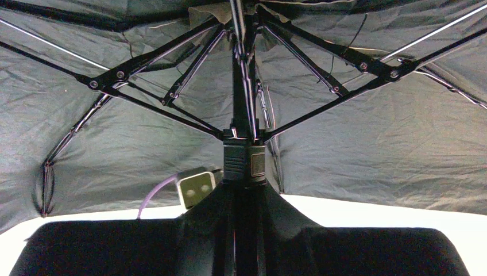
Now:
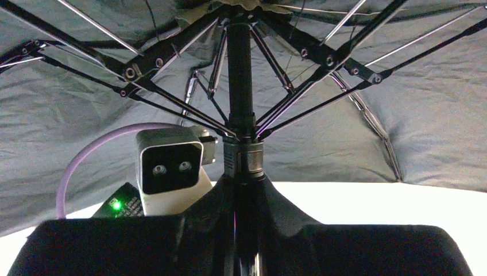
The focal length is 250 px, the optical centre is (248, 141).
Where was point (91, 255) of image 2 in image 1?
on the gripper
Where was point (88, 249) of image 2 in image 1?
on the gripper
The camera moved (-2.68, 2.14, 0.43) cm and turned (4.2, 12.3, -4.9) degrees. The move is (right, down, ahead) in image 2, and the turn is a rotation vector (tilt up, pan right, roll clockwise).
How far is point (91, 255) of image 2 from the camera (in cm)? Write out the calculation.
Same point in image 1: it moves with the camera, so can't triangulate
Depth ≈ 3.4 cm
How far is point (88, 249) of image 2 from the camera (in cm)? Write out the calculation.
Same point in image 1: it moves with the camera, so can't triangulate
Depth ≈ 3.4 cm
